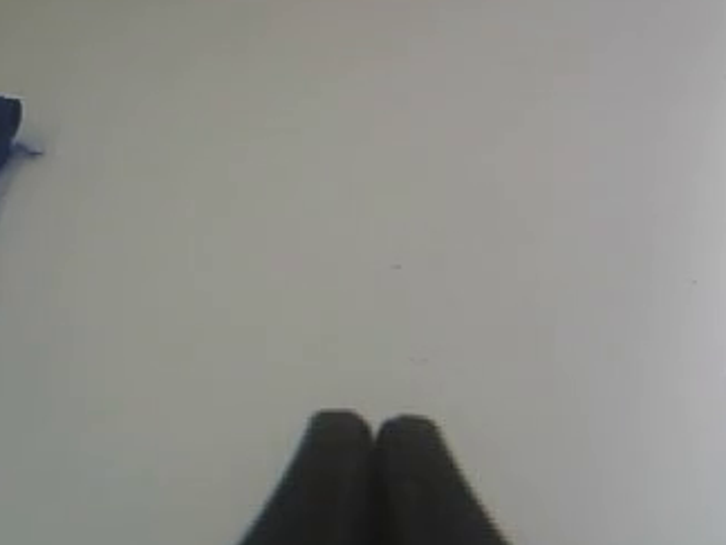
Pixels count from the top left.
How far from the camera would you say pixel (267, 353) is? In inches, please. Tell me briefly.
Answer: From the viewpoint of this photo, pixel (267, 353) is 14.4 inches away.
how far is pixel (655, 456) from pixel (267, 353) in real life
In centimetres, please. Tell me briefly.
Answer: A string stretched from pixel (267, 353) to pixel (655, 456) would measure 12.6 centimetres.
